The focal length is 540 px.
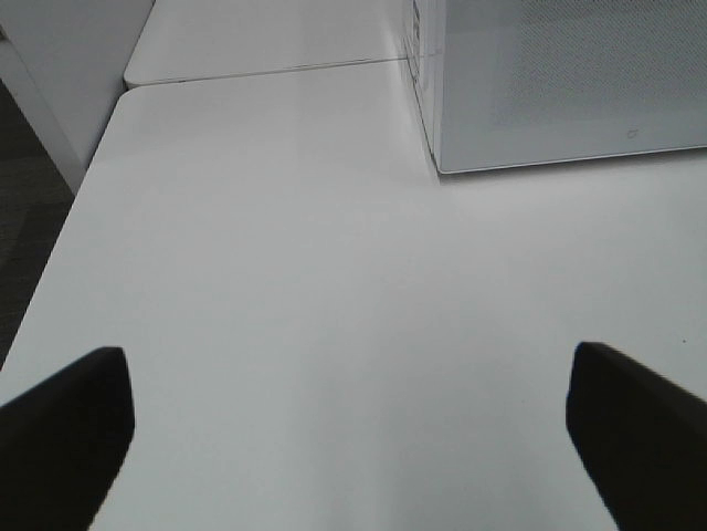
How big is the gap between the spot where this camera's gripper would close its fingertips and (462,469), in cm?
26.7

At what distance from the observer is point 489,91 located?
0.462 metres

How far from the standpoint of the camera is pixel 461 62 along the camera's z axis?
1.430ft

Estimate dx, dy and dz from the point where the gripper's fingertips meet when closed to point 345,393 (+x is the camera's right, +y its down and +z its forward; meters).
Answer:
(-0.004, 0.077, 0.273)

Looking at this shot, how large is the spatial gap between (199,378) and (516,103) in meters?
0.346

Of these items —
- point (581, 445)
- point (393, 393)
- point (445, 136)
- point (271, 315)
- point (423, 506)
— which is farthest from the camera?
point (445, 136)

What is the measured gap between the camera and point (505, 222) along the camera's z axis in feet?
1.620

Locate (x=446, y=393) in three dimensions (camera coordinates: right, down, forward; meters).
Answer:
(0.068, 0.107, 0.388)

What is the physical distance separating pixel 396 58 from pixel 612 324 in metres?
0.438

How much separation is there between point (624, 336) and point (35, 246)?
1496mm

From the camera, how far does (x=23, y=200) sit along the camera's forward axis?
1612mm

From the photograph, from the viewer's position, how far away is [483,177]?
53.8 cm

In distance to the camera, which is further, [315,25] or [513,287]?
[315,25]

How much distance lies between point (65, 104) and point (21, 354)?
27.1 cm

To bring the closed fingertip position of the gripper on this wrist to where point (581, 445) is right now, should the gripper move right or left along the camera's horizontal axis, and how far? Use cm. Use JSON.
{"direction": "right", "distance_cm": 4.9}

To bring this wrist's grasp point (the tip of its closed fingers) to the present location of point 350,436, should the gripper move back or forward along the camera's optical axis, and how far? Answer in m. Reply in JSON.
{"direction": "forward", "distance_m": 0.251}

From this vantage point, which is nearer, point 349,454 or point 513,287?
point 349,454

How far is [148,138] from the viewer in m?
0.626

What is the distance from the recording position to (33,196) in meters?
1.618

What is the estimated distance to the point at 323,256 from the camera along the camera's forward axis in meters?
0.485

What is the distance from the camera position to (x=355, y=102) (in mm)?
643

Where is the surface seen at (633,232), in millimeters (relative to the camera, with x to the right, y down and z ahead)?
(244, -8, 475)

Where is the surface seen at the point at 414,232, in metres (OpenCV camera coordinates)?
(0.058, -0.008, 0.495)

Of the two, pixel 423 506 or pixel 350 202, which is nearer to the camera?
pixel 423 506

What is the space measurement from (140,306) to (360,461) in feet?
0.749

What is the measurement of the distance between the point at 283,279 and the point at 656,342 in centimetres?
29.3

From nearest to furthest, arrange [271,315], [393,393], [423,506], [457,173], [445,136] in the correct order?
[423,506]
[393,393]
[271,315]
[445,136]
[457,173]
